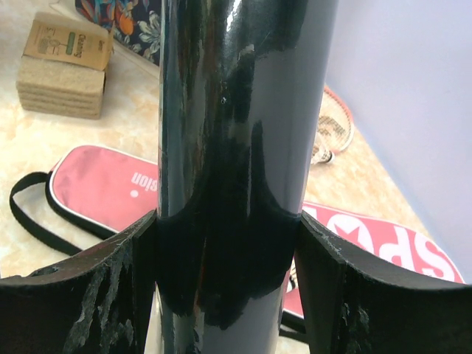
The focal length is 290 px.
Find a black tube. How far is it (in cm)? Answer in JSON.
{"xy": [243, 62], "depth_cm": 8.6}
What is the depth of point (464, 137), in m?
0.534
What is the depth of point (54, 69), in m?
0.381
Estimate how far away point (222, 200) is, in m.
0.099
